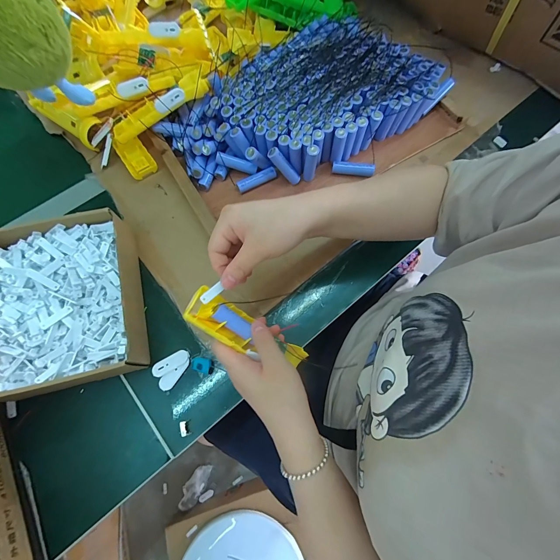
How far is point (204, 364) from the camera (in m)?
0.372
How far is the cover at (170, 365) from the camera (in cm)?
38.4
